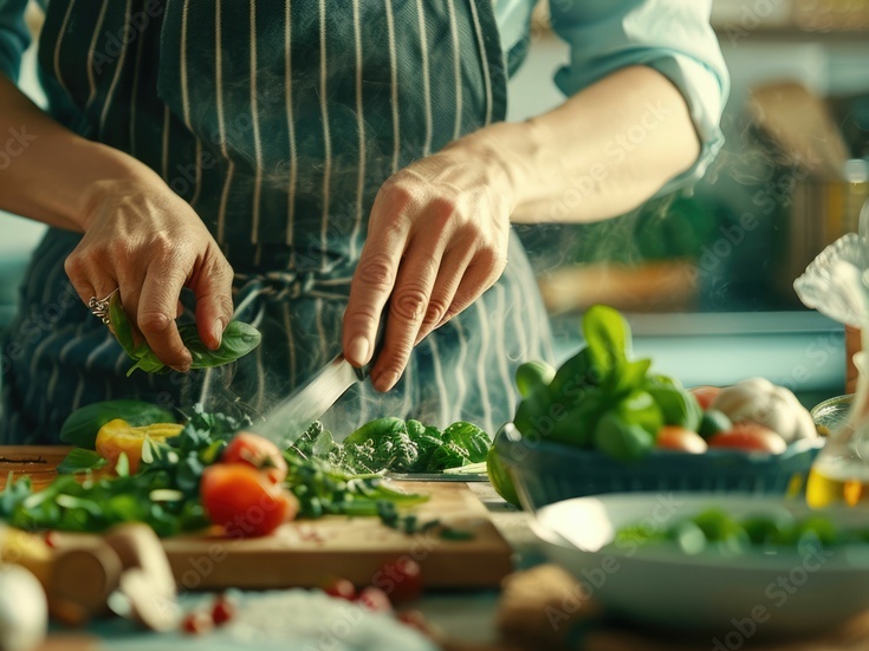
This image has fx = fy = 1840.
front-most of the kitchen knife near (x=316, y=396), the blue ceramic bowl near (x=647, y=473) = The blue ceramic bowl
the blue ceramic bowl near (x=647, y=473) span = 7 in
